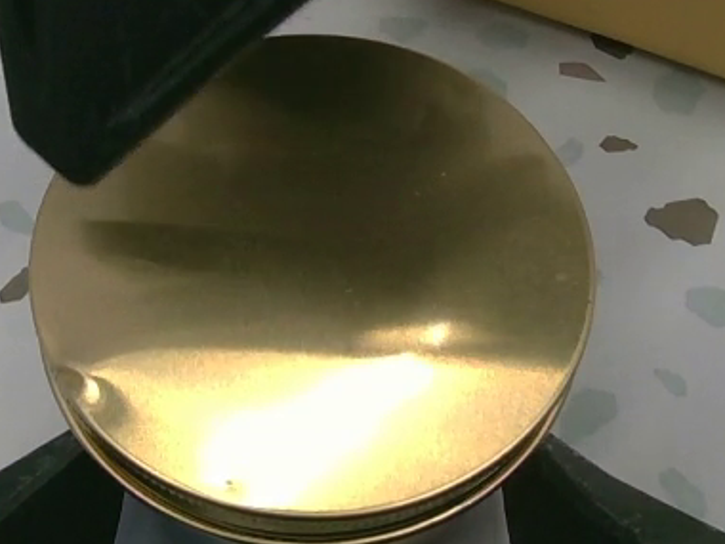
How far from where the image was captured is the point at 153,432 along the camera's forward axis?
93 mm

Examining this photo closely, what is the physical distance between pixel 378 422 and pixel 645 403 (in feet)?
0.319

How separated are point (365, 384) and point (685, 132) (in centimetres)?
15.7

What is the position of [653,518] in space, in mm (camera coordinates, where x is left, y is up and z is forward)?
(-36, -31, 92)

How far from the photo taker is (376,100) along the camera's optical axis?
12.2cm

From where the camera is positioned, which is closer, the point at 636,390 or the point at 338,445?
the point at 338,445

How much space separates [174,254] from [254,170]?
1.8 cm

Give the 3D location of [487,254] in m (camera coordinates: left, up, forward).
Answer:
(-0.018, 0.002, 0.108)

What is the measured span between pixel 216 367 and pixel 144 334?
11 millimetres

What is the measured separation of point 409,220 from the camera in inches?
4.34

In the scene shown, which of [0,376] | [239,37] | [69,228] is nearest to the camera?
[239,37]

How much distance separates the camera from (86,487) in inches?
4.73

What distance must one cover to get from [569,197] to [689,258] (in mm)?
93

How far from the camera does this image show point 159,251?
0.350 ft

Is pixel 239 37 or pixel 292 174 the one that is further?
pixel 292 174

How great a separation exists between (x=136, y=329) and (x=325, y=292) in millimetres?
26

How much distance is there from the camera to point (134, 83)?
8.9cm

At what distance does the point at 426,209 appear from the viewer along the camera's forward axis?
111 mm

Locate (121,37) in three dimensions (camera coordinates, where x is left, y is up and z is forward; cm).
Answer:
(2.8, 2.7, 8.6)

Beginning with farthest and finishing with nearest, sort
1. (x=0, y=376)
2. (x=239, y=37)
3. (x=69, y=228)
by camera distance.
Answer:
1. (x=0, y=376)
2. (x=69, y=228)
3. (x=239, y=37)

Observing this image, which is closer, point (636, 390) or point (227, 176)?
point (227, 176)

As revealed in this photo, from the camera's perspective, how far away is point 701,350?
177 mm

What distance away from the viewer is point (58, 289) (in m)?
0.103
